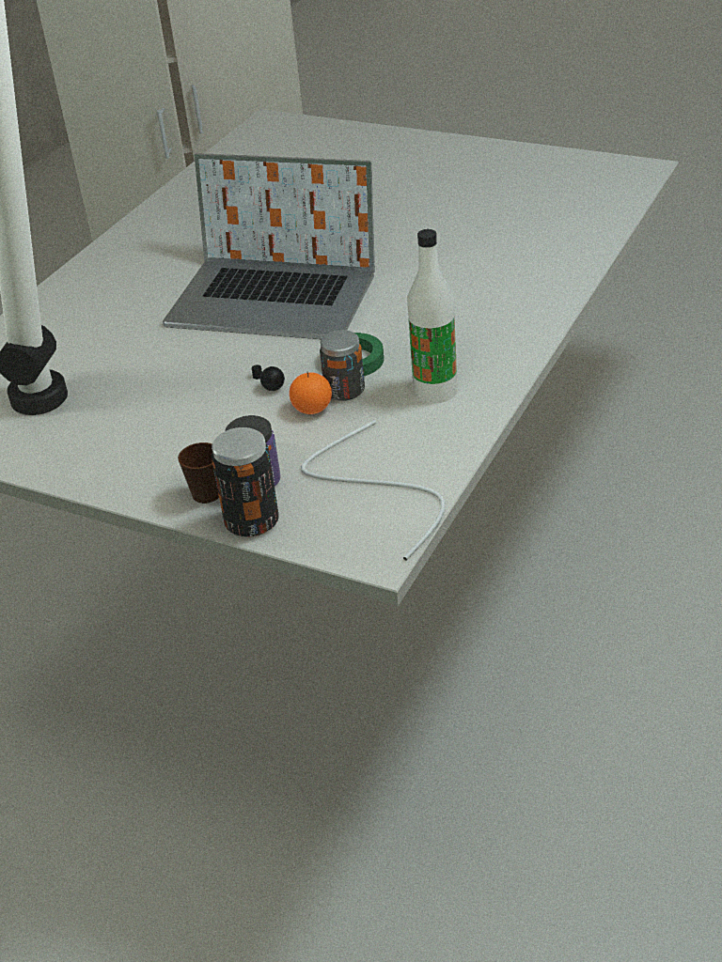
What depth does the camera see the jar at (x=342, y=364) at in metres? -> 2.18
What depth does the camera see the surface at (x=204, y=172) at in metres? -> 2.55
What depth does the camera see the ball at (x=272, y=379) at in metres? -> 2.25
